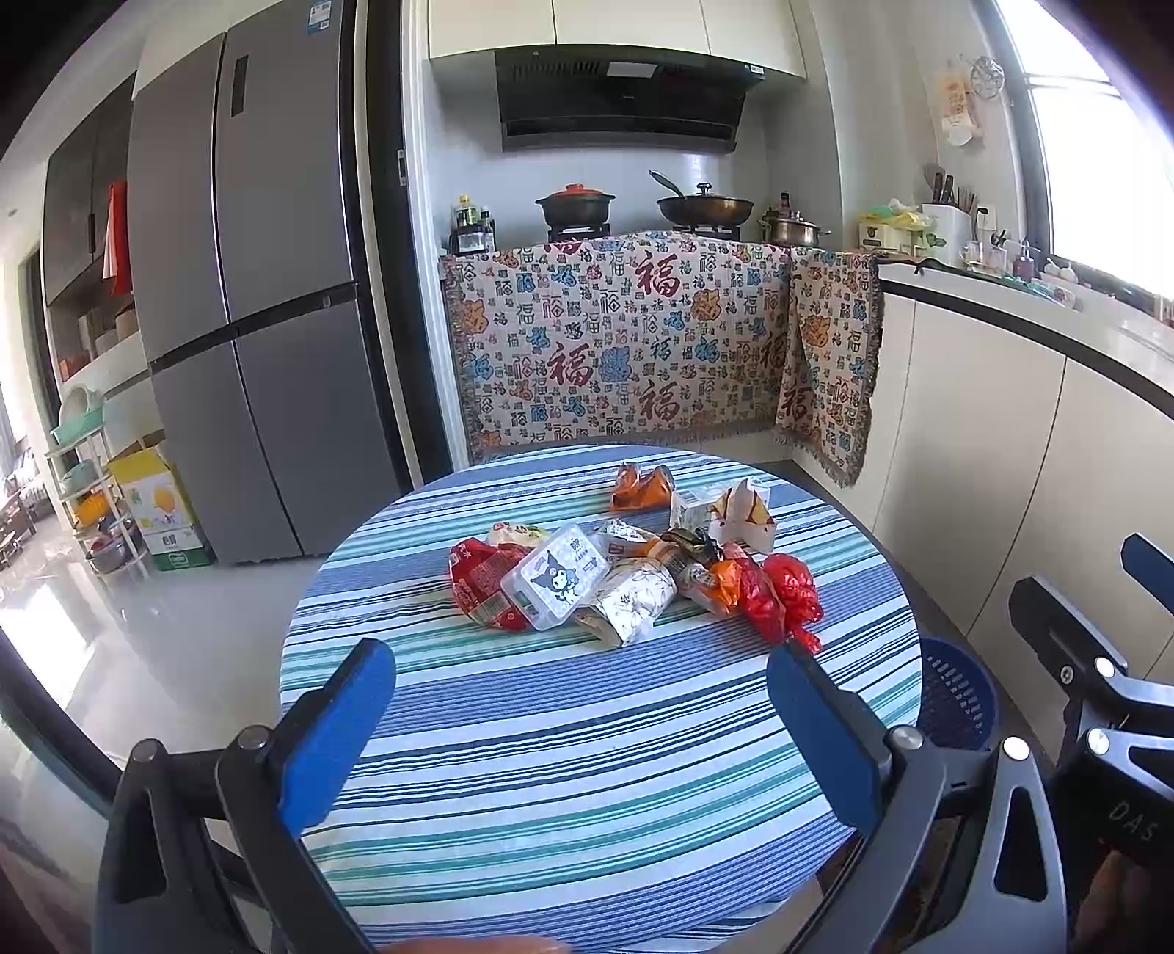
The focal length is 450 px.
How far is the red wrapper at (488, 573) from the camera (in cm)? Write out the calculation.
Real size: about 7.3 cm
Edges: (488, 544), (489, 626)
Size in the image = sqrt((489 - 488)^2 + (626 - 544)^2) = 82 px
Depth = focal length * real size / size in the image = 450 * 7.3 / 82 = 40.1 cm
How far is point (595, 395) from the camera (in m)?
1.178
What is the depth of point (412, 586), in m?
0.445
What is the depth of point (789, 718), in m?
0.093
